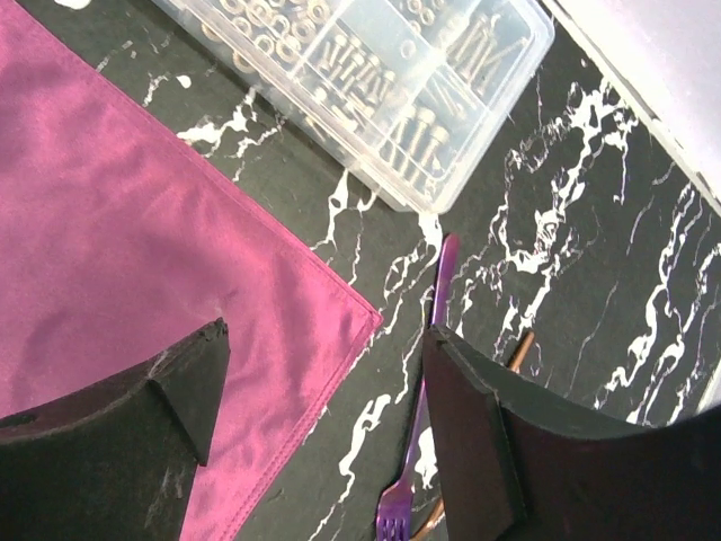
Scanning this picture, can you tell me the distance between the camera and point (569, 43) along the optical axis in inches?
13.39

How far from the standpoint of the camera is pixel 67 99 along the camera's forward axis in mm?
213

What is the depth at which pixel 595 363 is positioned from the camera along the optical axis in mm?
370

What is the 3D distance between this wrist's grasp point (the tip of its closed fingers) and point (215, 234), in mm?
119

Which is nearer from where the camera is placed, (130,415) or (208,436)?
(130,415)

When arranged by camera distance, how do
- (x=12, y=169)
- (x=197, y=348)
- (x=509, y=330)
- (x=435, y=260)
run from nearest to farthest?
(x=197, y=348), (x=12, y=169), (x=435, y=260), (x=509, y=330)

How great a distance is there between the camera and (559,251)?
347 millimetres

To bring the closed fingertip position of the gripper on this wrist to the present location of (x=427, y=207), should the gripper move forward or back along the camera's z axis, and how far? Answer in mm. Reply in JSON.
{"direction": "forward", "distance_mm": 99}

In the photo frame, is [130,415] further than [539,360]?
No

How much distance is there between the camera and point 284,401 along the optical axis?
0.27 meters

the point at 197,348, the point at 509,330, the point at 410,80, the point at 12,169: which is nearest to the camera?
the point at 197,348

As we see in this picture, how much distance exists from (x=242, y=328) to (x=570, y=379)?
0.802 ft

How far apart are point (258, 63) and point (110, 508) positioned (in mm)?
194

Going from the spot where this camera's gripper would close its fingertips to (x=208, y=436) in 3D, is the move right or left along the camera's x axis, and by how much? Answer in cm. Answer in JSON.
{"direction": "left", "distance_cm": 2.8}

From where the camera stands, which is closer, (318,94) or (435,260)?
(318,94)

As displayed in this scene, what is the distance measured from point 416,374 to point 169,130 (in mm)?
194

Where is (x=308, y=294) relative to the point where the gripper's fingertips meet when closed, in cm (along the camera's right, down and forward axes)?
(-1.7, -0.6, 11.9)

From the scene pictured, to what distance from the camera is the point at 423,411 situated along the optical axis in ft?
1.00

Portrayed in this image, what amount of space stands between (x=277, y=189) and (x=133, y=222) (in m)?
0.07

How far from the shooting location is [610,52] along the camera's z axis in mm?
353

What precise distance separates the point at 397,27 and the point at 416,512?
0.28m

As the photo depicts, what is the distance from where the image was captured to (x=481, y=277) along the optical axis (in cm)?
31.8

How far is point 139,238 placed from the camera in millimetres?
229

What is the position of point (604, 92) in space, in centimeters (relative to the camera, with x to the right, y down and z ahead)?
(17.7, -12.9, 35.8)

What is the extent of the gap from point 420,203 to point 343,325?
0.08 metres

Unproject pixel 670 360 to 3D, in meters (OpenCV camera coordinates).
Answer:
(0.258, 0.075, 0.409)

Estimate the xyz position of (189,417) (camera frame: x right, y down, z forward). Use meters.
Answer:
(-0.039, 0.033, 0.109)
